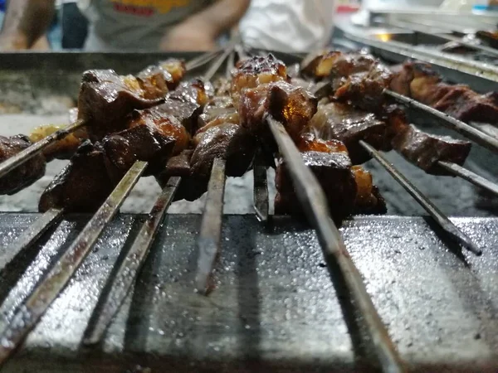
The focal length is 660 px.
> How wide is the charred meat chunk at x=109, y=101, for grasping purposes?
3.1 cm
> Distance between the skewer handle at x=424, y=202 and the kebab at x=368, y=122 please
8.1 cm
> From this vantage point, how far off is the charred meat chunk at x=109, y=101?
31.1 cm
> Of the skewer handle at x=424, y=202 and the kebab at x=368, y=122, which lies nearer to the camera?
The skewer handle
